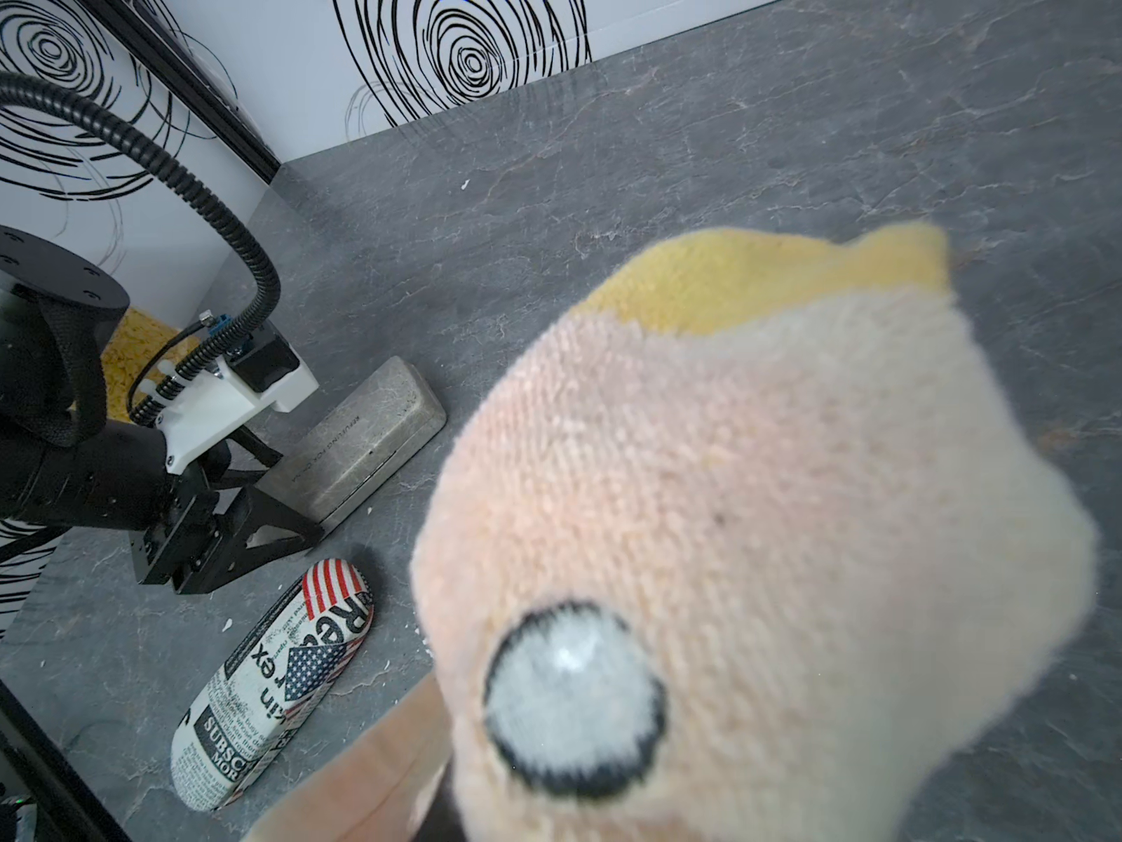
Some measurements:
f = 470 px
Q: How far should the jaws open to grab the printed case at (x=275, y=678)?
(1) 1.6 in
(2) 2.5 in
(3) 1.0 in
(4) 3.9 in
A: (2)
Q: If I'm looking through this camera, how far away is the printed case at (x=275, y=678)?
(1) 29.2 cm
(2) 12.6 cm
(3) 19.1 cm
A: (1)
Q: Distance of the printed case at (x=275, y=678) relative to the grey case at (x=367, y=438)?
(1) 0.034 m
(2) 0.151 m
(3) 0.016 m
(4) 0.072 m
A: (2)
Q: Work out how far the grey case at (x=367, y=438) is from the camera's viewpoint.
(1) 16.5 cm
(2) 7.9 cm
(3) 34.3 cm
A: (3)
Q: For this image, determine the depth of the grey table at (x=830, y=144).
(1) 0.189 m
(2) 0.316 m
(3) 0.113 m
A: (2)
